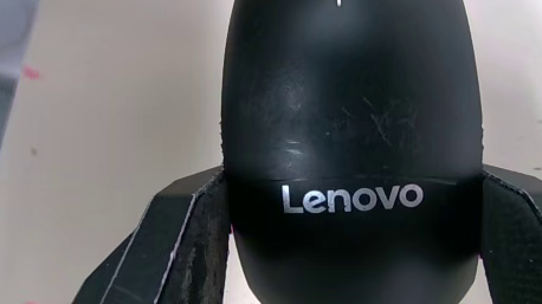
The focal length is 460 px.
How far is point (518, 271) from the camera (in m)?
0.08
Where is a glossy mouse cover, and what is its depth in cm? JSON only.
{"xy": [353, 134], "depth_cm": 8.8}
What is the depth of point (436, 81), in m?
0.09
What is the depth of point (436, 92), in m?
0.09
